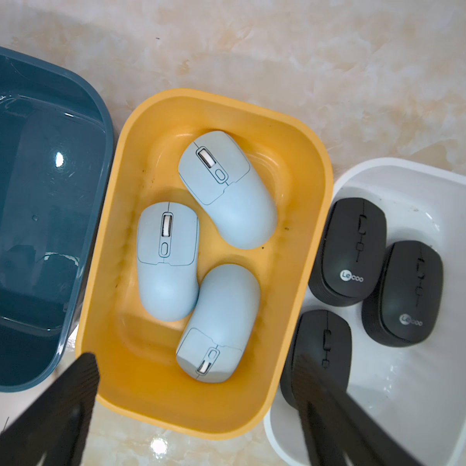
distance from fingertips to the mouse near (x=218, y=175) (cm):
15.5
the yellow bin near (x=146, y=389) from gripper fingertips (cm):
16.8
